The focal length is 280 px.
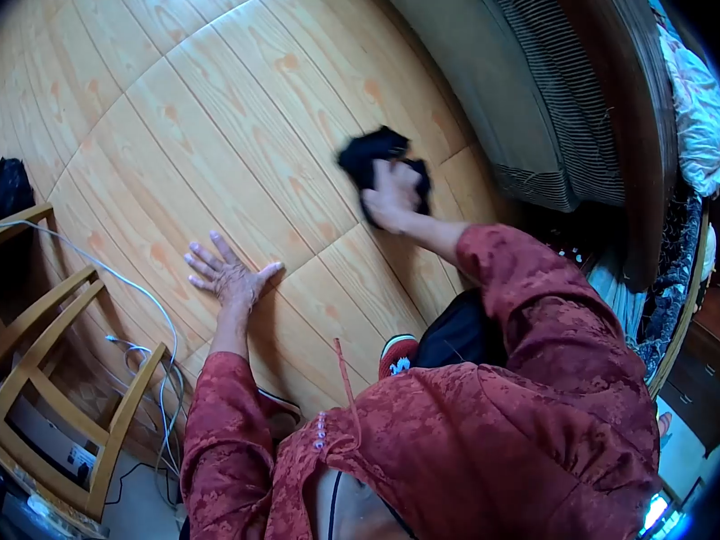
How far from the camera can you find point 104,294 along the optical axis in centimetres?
39.2

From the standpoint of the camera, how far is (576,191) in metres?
0.346

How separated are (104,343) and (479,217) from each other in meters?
0.926

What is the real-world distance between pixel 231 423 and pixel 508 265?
1.183ft

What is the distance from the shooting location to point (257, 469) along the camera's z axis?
233 mm

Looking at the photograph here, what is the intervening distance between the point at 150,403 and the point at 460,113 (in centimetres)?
100.8

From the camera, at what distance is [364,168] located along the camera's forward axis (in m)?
0.459

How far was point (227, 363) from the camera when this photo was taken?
12.57 inches

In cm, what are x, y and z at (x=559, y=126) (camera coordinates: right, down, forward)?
(30.0, -21.0, 28.9)

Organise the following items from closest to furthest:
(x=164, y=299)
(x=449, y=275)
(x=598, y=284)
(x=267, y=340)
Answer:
(x=598, y=284) → (x=164, y=299) → (x=267, y=340) → (x=449, y=275)

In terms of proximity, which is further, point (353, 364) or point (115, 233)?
point (353, 364)

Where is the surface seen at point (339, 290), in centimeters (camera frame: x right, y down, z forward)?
(-4.1, 4.0, 55.5)

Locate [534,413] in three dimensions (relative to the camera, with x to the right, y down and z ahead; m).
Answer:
(0.099, 0.080, 0.117)

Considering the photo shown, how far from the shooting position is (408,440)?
205mm

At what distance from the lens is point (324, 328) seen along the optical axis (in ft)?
1.877

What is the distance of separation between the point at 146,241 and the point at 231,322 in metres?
0.241

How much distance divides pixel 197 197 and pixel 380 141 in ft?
1.114

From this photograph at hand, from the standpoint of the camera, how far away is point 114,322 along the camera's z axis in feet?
1.365

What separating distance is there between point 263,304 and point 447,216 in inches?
16.38

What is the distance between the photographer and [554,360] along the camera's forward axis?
6.75 inches

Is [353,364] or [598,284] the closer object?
[598,284]

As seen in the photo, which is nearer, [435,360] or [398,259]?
[435,360]

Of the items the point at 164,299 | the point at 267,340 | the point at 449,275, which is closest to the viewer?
the point at 164,299
